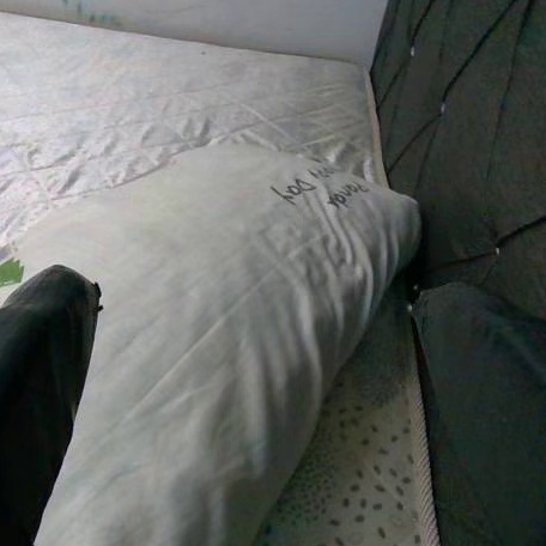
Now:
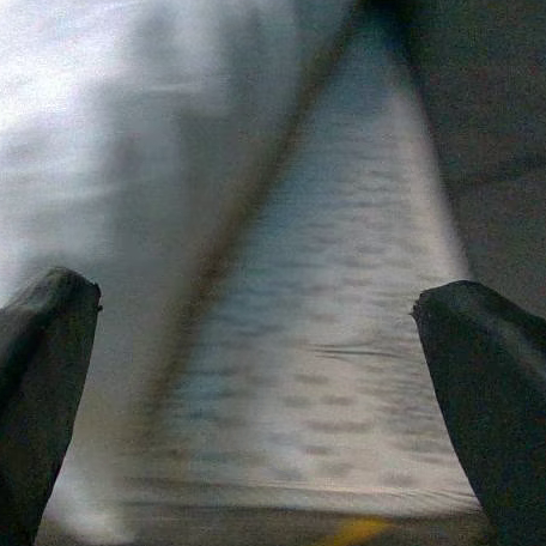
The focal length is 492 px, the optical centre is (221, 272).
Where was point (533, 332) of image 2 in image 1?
on the gripper
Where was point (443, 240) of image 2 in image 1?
out of view
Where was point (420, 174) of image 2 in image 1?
[428, 522]
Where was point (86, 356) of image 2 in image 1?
on the gripper
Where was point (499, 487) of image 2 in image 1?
on the gripper
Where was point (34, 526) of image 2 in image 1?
on the gripper
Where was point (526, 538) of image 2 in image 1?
on the gripper
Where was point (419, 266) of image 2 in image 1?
out of view
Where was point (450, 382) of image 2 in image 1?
on the gripper
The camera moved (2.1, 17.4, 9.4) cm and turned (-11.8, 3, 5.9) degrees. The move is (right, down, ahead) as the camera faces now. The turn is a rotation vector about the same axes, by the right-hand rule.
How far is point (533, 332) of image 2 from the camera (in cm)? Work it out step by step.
Match in image 1: it moves with the camera, so can't triangulate
Depth ≈ 7.3 cm
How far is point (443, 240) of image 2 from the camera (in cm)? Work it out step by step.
Match in image 1: out of view, so can't triangulate
Depth ≈ 32.0 cm
